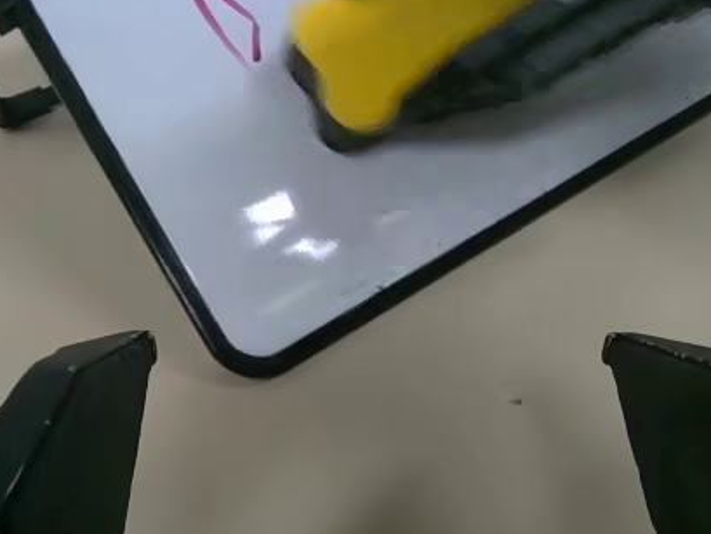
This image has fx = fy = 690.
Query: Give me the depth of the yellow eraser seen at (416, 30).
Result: 16.7 cm.
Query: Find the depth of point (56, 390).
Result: 7.1 cm.
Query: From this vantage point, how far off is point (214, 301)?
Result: 16.2 cm.
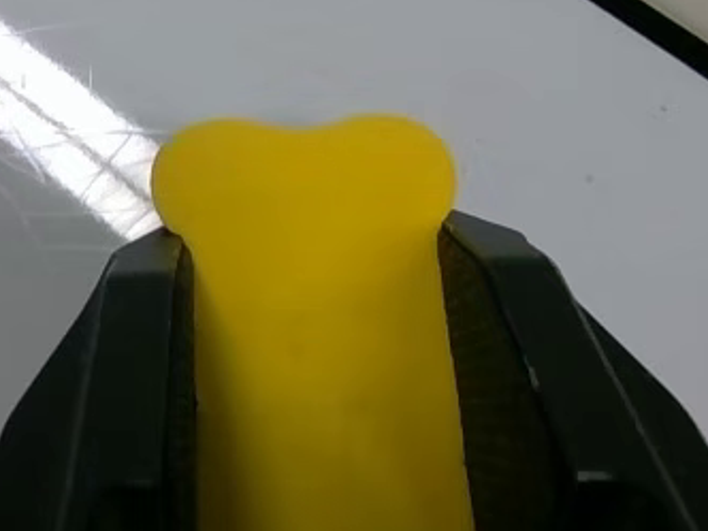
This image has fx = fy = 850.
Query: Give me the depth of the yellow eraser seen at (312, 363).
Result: 9.3 cm.
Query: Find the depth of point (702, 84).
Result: 13.5 cm.
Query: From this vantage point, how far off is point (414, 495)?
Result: 9.2 cm.
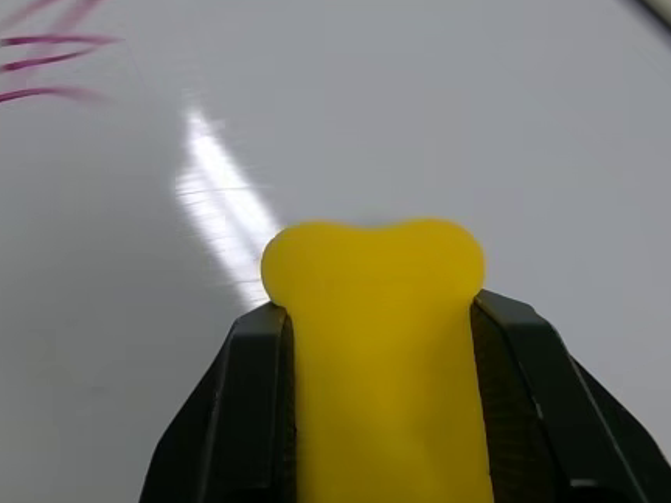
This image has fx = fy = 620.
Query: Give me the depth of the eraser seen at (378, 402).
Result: 8.6 cm.
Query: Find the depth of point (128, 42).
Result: 12.7 cm.
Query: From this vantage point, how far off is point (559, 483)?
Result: 6.2 cm.
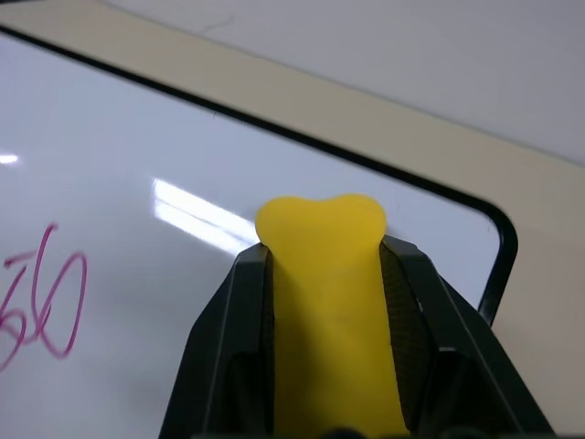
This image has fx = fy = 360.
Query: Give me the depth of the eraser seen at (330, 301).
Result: 9.2 cm.
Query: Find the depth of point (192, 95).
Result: 14.6 cm.
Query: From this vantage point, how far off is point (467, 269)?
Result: 11.3 cm.
